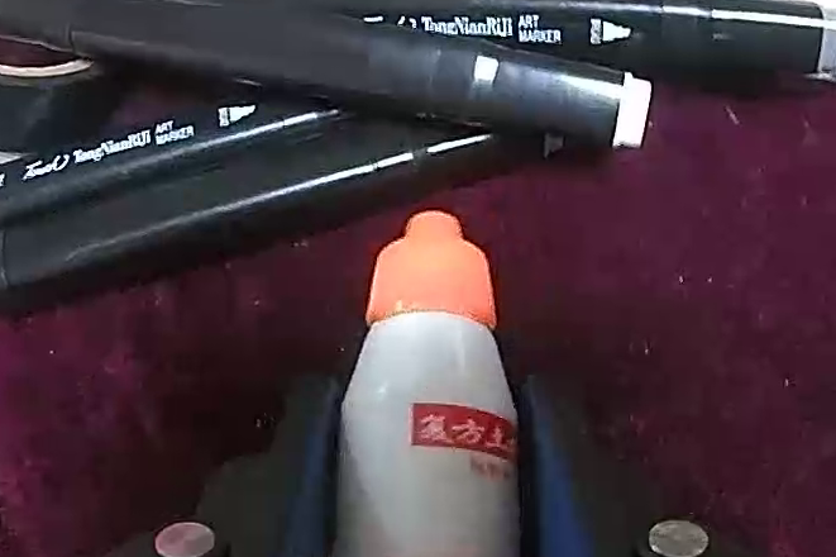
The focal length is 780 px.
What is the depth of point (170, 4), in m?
0.142
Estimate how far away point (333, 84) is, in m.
0.136
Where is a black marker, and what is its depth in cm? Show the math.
Location: (280, 46)
Edges: (296, 92), (311, 11)
Size in the image = sqrt((311 - 296)**2 + (92 - 11)**2) = 82 px
Actual size ~ 1.5 cm
Distance = focal length * actual size / size in the image = 780 * 1.5 / 82 = 14.3 cm
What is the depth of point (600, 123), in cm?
12.9
